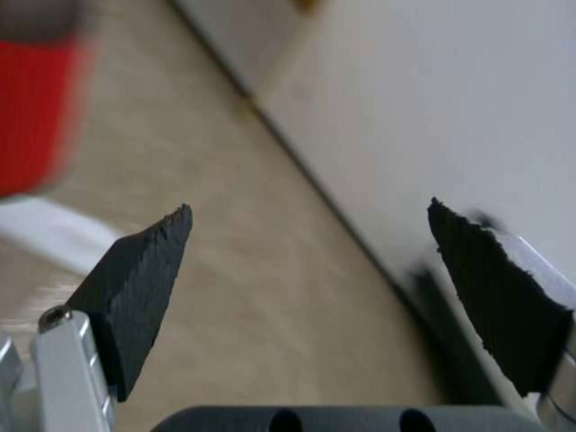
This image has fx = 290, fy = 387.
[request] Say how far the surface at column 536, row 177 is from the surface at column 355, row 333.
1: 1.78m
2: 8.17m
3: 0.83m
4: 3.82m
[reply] 1
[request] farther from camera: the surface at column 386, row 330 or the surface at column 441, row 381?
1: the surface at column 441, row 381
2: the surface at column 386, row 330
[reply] 1
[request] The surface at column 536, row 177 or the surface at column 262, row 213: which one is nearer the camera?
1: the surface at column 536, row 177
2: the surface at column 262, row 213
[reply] 2
